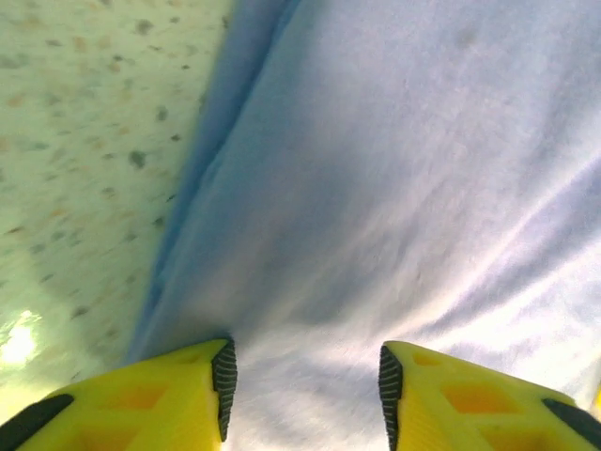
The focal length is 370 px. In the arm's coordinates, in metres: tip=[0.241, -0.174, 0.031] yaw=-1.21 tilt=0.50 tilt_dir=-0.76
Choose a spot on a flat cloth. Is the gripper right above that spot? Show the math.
Flat cloth: at (394, 188)
Going straight down, the gripper lands at: (279, 327)
Offset right in the picture ≈ 0.039 m
Offset up in the picture ≈ 0.039 m
Picture right, in the arm's axes = (cos(yaw), sin(yaw)) = (cos(-1.21), sin(-1.21)) = (0.353, -0.936)
Picture up, in the arm's axes = (-sin(yaw), cos(yaw)) = (0.936, 0.353)
Move = offset right × picture right + offset up × picture up = 0.039 × (0.353, -0.936) + 0.039 × (0.936, 0.353) = (0.050, -0.023) m
Target = tip + move = (0.241, -0.174) + (0.050, -0.023) = (0.291, -0.197) m
Distance to move = √(0.050² + (-0.023)²) = 0.055 m
Lined up (within 0.02 m)? 0.055 ≥ 0.02, so no
